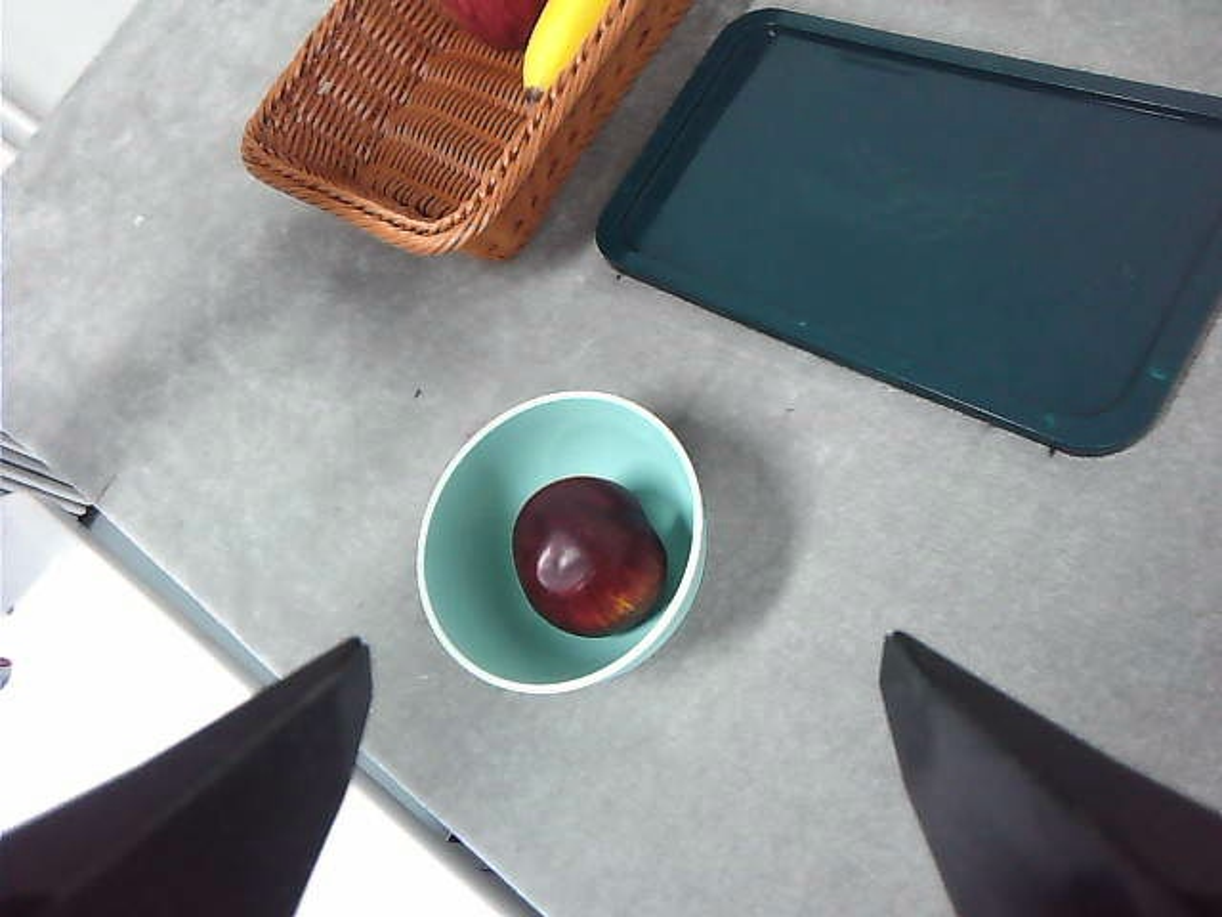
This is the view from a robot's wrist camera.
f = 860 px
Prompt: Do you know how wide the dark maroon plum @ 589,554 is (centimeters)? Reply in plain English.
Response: The width of the dark maroon plum @ 589,554 is 6.0 centimeters.

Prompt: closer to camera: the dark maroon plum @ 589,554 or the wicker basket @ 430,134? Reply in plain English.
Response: Between the dark maroon plum @ 589,554 and the wicker basket @ 430,134, the lens is nearest to the dark maroon plum.

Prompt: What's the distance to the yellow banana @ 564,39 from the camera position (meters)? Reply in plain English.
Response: The yellow banana @ 564,39 lies at roughly 0.434 meters from the camera.

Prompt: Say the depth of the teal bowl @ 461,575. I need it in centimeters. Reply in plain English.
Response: The teal bowl @ 461,575 appears at a camera distance of 35.6 centimeters.

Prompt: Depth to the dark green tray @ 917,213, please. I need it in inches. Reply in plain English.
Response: The depth of the dark green tray @ 917,213 is 15.1 inches.

